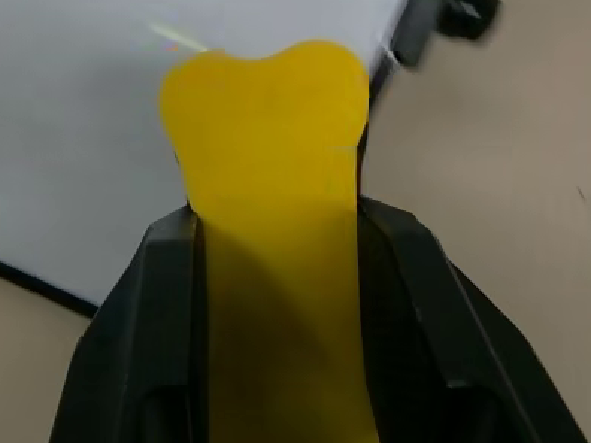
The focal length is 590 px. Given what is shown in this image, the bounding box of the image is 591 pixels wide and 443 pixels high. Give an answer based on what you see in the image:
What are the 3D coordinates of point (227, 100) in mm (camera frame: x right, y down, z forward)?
(-11, -19, 90)

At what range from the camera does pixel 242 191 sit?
8.9 centimetres

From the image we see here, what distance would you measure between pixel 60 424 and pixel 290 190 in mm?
46

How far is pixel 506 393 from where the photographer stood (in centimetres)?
6.6

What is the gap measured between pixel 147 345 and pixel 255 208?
0.101 ft

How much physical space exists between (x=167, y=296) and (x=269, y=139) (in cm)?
3.2

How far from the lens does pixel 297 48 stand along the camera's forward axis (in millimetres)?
93

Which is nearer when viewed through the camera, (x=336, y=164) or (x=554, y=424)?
(x=554, y=424)

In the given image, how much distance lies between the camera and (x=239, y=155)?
8.9 cm

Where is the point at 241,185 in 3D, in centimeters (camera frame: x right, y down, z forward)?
(-0.8, -0.5, 8.9)

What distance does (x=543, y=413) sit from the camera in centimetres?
6.6

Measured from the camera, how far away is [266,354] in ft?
0.294

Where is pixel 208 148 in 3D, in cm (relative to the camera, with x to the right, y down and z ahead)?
(-1.3, -1.1, 9.0)

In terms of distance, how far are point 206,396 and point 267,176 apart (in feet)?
0.109

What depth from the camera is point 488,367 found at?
67mm

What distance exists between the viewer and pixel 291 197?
0.090 m

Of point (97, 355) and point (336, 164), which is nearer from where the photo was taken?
point (97, 355)

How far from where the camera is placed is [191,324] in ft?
0.222

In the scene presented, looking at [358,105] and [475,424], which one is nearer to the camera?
[475,424]
